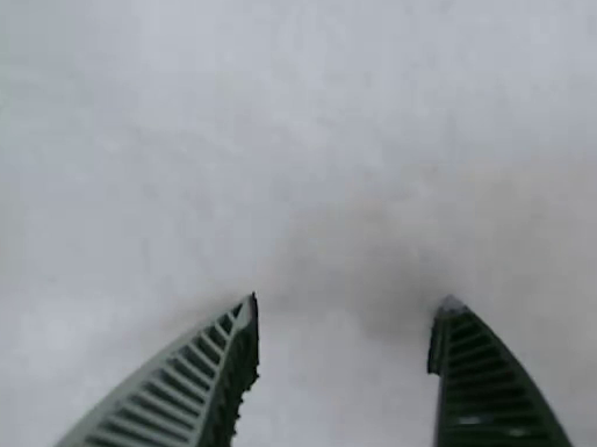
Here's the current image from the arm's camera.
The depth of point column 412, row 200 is 12.2 centimeters.
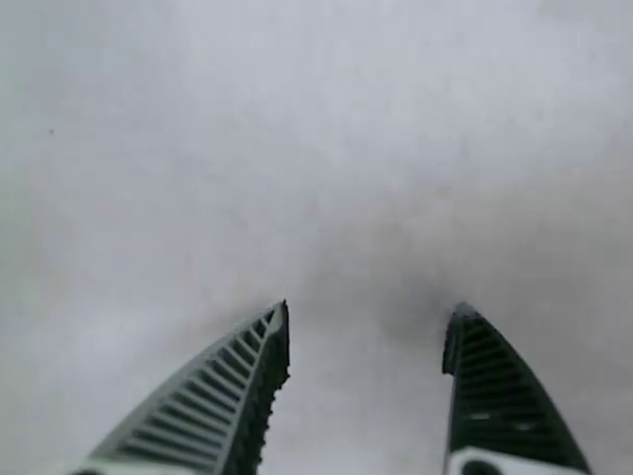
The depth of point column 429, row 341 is 13.1 centimeters.
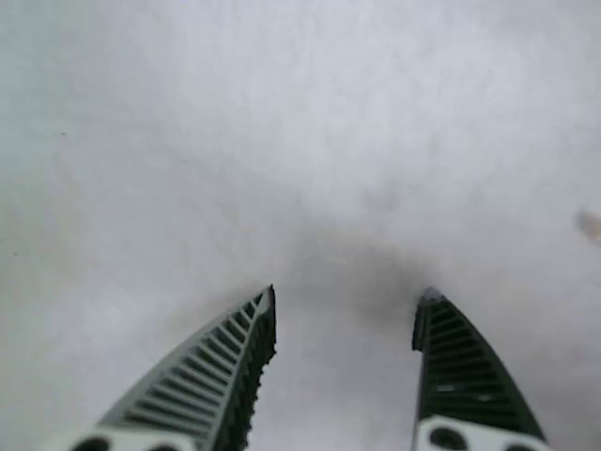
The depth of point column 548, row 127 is 11.5 centimeters.
